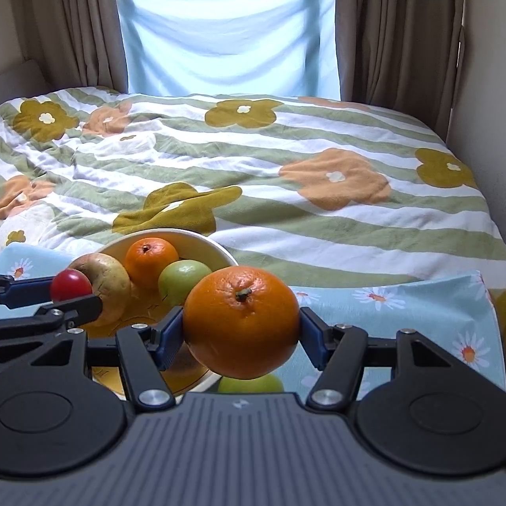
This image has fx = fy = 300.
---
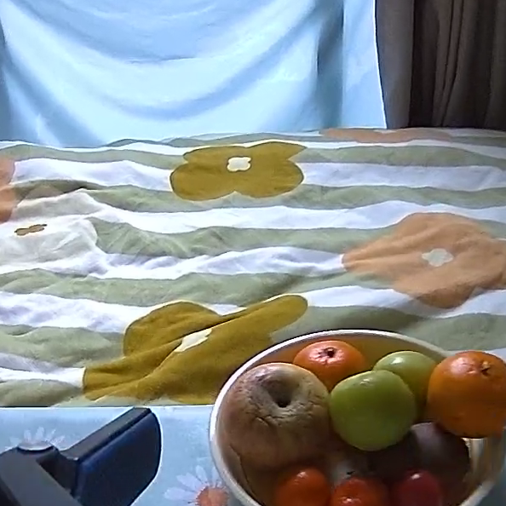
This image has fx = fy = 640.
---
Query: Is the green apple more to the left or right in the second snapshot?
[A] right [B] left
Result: A
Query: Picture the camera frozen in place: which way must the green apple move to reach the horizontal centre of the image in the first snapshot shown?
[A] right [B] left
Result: A
